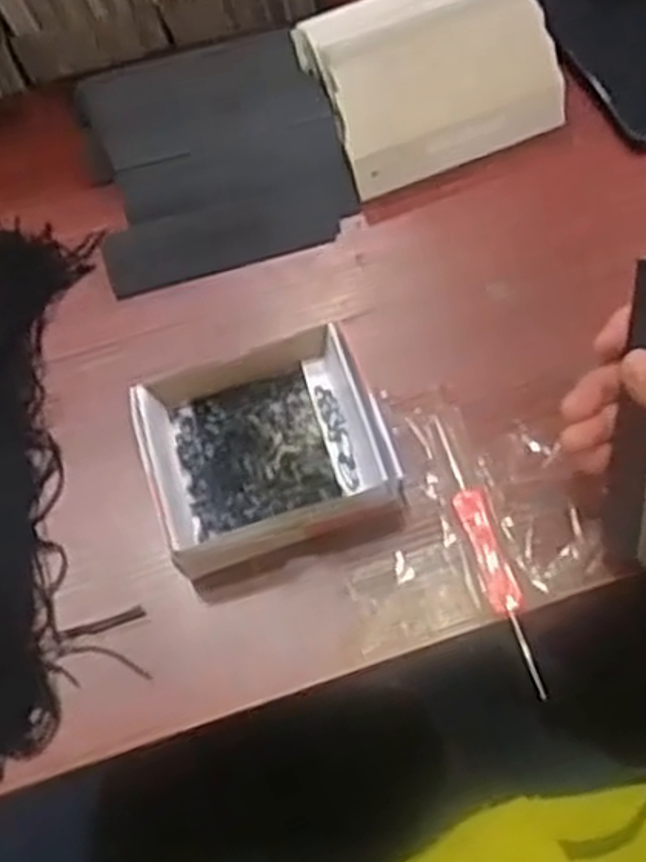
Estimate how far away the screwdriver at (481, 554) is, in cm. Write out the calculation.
Opposite edges: (438, 412), (542, 702)
Physical size across the view ≈ 14.7 cm
Apparent size = √((542 - 438)² + (702 - 412)²) = 308 px
Focal length ≈ 1060 px
Distance from the camera = focal length · physical size / apparent size = 1060 · 14.7 / 308 = 50.6 cm
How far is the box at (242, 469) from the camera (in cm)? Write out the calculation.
Opposite edges: (151, 489), (381, 414)
Physical size across the view ≈ 12.1 cm
Apparent size = √((381 - 151)² + (489 - 414)²) = 242 px
Distance from the camera = focal length · physical size / apparent size = 1060 · 12.1 / 242 = 53.0 cm
